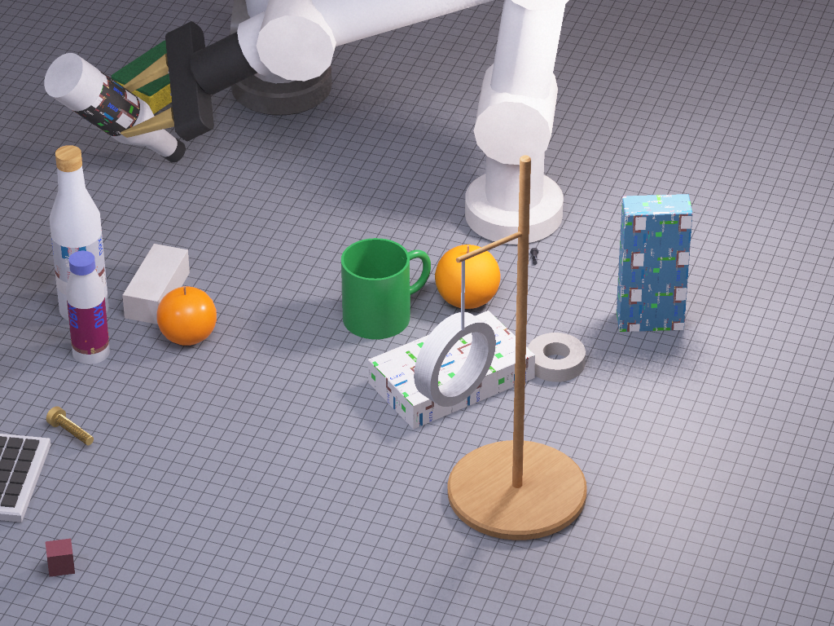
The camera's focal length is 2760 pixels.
lens-to-spot at pixel x=482, y=295 distance - 3.31m.
direct distance the bottle at x=74, y=222–the spot at pixel x=172, y=248 - 0.18m.
distance the spot at pixel x=443, y=272 to the box at x=653, y=262 - 0.26m.
the bottle at x=74, y=222 distance from lens - 3.24m.
